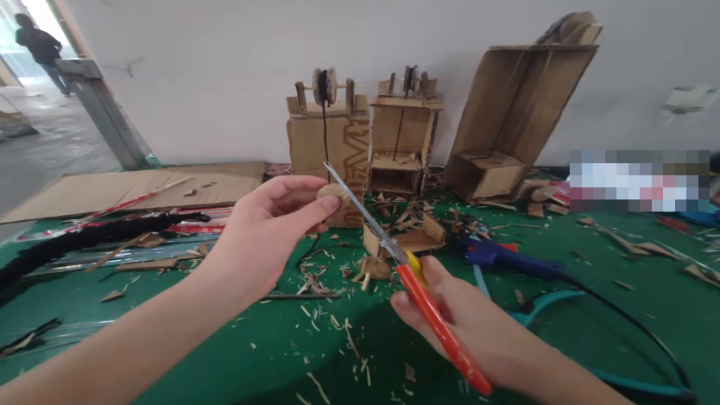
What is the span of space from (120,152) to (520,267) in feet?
2.452

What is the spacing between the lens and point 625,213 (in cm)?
52.4

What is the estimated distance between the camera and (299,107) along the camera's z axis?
0.270 meters

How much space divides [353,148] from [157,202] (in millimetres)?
368

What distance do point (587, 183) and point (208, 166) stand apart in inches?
29.96

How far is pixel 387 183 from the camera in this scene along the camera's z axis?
511 millimetres

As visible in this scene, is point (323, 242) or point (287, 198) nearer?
point (287, 198)

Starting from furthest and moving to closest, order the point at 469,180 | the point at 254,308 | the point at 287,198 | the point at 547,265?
1. the point at 469,180
2. the point at 547,265
3. the point at 254,308
4. the point at 287,198

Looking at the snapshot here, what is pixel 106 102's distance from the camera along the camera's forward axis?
0.438m

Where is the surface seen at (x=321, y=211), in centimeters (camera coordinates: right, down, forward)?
(-3.0, 0.9, 21.2)

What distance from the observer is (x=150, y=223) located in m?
0.361

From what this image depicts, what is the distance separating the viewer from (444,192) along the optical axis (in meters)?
0.535

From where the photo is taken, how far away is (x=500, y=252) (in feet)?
1.208

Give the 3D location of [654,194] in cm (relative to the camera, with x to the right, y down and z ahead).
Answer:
(50.1, -2.2, 52.8)

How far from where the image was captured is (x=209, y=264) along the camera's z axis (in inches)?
6.78

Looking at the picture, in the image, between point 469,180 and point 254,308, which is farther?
point 469,180

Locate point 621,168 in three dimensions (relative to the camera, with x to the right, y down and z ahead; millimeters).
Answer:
(465, -83, 538)

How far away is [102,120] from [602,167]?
3.130 feet

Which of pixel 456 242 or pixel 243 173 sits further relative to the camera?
pixel 243 173

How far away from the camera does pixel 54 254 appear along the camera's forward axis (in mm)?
313

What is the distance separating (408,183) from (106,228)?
1.570 ft

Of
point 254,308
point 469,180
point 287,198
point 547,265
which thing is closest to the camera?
point 287,198

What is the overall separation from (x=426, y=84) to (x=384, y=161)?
0.167 m
